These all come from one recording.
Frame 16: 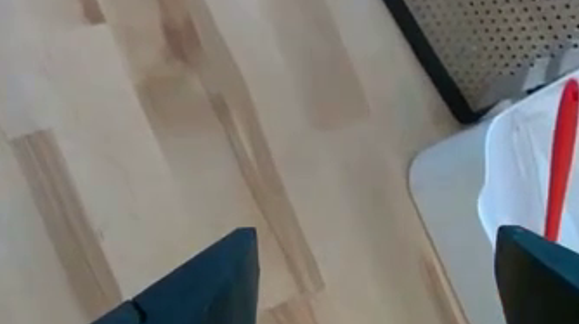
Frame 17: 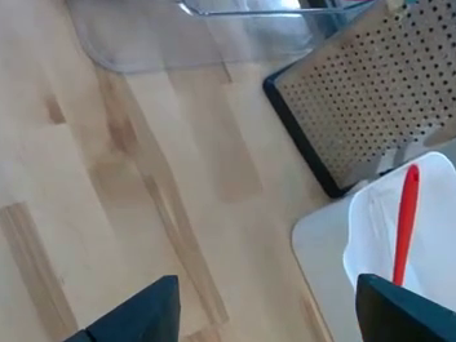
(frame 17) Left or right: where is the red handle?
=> Right.
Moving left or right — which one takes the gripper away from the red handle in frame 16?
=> Left.
